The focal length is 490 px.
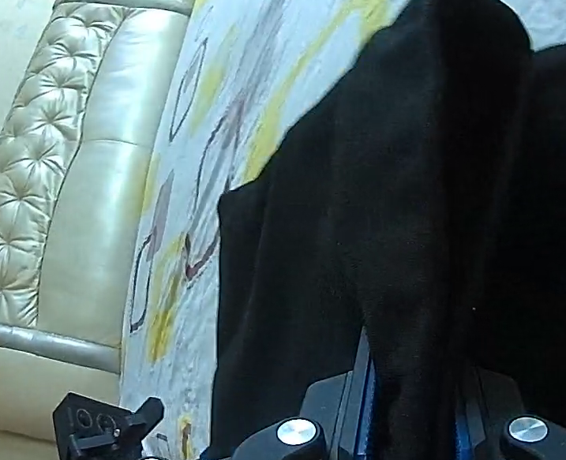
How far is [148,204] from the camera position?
4.237 ft

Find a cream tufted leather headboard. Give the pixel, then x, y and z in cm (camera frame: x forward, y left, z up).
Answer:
(61, 179), at (135.1, 67.6, 14.2)

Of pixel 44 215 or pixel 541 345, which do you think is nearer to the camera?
pixel 541 345

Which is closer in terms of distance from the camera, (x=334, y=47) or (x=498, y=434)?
(x=498, y=434)

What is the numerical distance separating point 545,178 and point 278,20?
20.89 inches

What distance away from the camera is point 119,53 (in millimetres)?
1554

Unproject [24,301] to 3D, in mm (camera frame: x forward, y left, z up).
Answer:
(1185, 720, -191)

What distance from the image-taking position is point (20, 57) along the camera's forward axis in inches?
66.26

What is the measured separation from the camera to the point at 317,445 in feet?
0.255

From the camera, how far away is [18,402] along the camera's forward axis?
105.3 centimetres

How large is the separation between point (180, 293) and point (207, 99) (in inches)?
15.01

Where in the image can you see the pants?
(448,179)

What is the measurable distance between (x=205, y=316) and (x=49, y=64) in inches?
54.34

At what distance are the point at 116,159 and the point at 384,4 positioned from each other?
122.7 centimetres

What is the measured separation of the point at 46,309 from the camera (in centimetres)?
118.9

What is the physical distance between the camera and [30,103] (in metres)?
1.444

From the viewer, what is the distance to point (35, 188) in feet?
4.352

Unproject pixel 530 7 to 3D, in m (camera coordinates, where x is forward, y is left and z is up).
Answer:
(0.179, -0.106, 0.101)

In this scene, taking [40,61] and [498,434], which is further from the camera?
[40,61]
